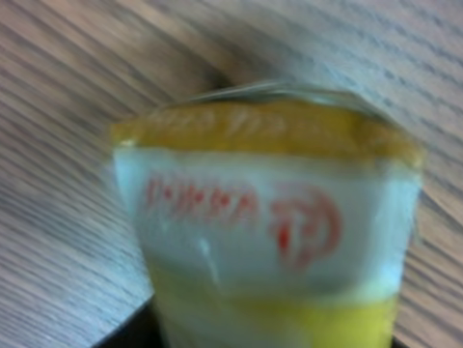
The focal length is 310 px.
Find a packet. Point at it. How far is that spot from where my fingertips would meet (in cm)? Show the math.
Where the fingertips would meet: pixel (248, 287), depth ≈ 9.5 cm
Packet: pixel (267, 169), depth ≈ 9.0 cm
Ahead = object depth − fingertip depth = 9.0 − 9.5 = -0.5 cm
Right of the fingertips ≈ 0.6 cm
Down from the fingertips ≈ -3.6 cm
Straight-line distance = √(ahead² + right² + down²) = √((-0.5)² + 0.6² + (-3.6)²) = 3.7 cm
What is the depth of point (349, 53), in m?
0.097
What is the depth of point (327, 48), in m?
0.096
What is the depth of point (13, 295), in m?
0.110
